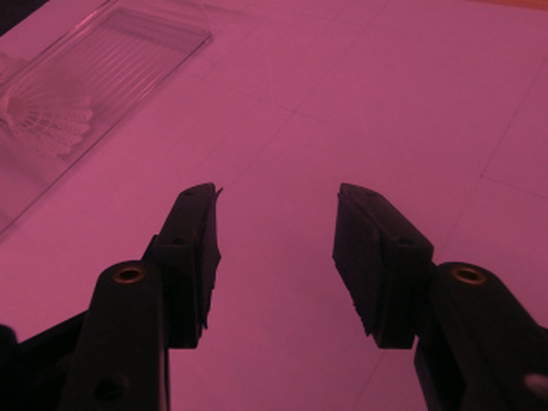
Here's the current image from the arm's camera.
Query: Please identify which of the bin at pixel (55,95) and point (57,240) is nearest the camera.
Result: Point (57,240)
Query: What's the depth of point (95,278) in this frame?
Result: 0.212 m
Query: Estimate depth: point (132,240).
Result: 0.222 m
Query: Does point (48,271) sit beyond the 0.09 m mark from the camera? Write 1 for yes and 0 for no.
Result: 1
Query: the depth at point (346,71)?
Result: 0.271 m
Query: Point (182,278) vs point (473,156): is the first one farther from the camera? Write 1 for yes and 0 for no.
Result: 0
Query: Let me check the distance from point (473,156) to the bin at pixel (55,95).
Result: 0.286 m
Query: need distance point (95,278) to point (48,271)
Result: 0.035 m
